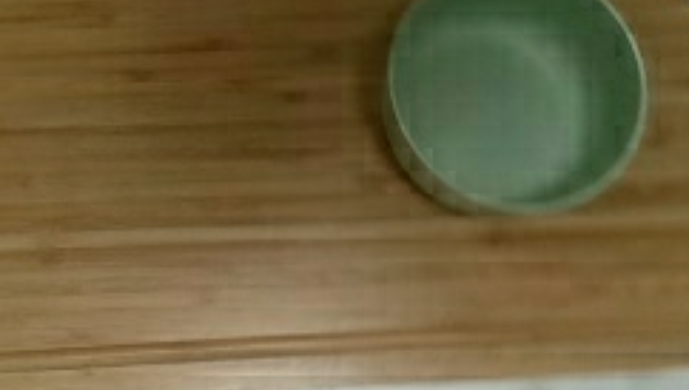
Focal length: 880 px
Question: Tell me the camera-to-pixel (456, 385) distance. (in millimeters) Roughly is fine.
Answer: 433 mm

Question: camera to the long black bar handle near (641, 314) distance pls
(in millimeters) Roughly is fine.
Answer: not visible

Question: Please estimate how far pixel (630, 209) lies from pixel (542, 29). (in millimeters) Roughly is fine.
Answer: 99 mm

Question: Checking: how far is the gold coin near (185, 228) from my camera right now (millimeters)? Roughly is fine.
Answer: no gold coin visible

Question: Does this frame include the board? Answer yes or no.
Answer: yes

